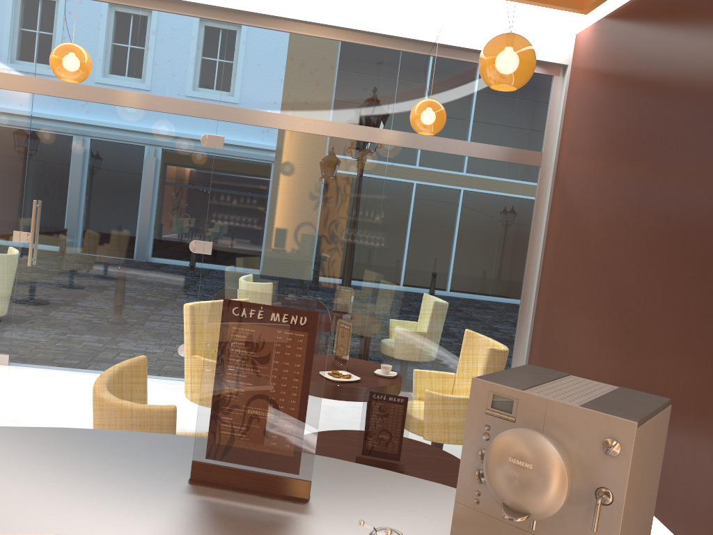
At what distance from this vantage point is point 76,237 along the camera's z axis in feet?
18.7

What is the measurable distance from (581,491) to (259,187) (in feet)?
17.0

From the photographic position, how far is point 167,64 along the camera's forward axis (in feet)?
18.6

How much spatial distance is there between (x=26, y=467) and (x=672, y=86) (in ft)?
14.8

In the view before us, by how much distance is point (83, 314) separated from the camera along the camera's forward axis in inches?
227

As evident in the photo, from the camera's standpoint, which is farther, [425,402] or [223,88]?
[223,88]

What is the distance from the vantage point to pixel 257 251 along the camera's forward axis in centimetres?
591

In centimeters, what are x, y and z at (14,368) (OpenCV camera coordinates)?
(-314, 92, 566)

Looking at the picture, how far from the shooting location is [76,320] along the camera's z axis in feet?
18.9

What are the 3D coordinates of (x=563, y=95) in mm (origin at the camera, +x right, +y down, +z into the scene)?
(2034, -1685, 6063)

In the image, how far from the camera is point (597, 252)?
201 inches

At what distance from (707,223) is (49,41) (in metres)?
5.49

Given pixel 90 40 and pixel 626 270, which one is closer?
pixel 626 270

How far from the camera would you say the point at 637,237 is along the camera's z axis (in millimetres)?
4536

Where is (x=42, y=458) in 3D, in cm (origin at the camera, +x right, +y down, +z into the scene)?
(-67, 41, 132)

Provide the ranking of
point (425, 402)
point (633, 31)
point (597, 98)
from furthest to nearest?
point (597, 98)
point (633, 31)
point (425, 402)

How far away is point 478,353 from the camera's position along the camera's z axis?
454cm

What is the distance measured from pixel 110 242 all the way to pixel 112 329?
0.82m

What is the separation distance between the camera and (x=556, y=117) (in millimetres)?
6140

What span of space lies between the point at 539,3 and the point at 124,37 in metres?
3.75

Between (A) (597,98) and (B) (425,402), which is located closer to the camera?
(B) (425,402)

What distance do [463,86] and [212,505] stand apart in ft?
17.9

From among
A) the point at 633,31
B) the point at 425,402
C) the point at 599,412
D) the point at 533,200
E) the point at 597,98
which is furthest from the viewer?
the point at 533,200
